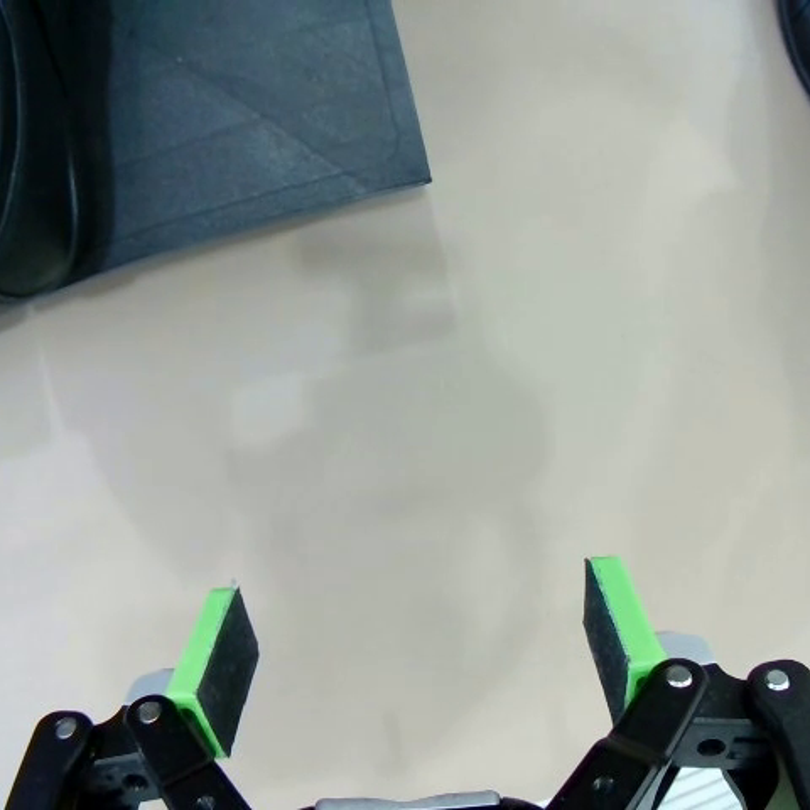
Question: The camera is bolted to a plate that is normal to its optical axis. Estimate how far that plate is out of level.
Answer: 8°

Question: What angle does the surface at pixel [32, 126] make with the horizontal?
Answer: 81°

